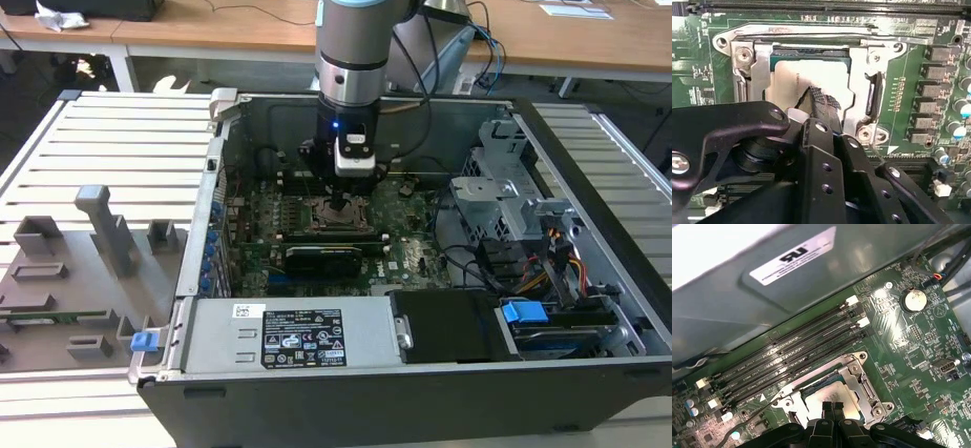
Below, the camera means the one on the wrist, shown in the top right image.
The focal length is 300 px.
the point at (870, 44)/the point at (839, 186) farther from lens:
point at (870, 44)
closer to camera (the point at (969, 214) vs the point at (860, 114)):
point at (860, 114)
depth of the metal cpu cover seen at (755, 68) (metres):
0.155
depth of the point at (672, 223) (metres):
0.063
